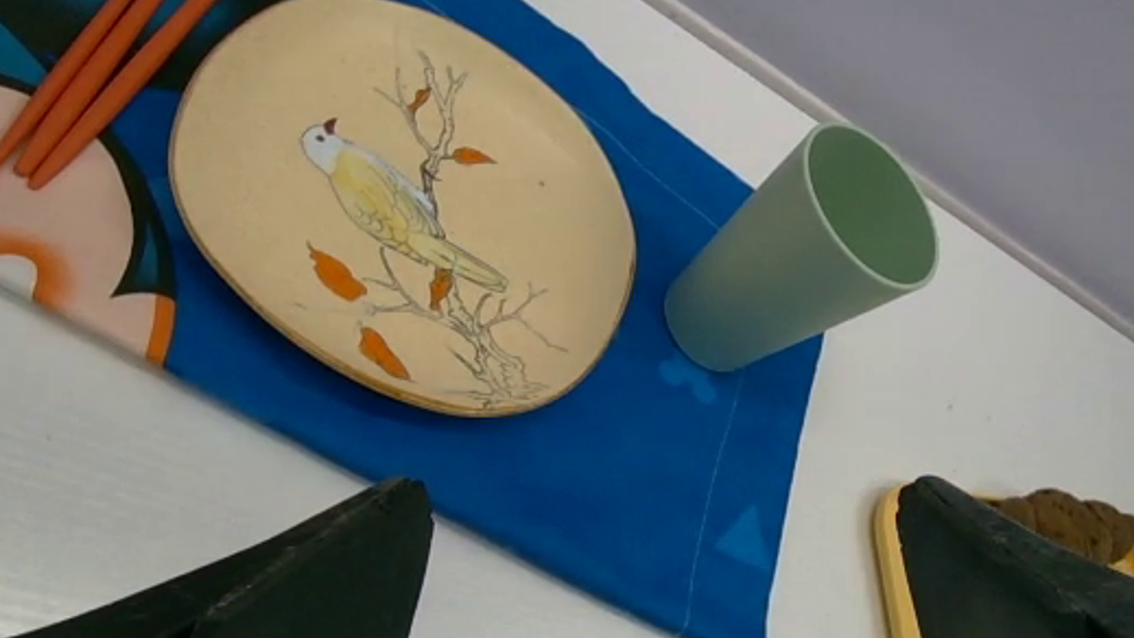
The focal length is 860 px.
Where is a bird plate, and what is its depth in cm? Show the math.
Pixel: (387, 184)
Edges: (201, 66), (610, 338)
Span in the image = √((610 − 201)² + (338 − 66)²) = 491 px
Real span ≈ 19.1 cm
Depth = focal length × real span ÷ span in the image = 860 × 19.1 ÷ 491 = 33.5 cm
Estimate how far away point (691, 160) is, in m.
0.512
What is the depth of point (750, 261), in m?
0.395
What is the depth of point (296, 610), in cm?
10.1
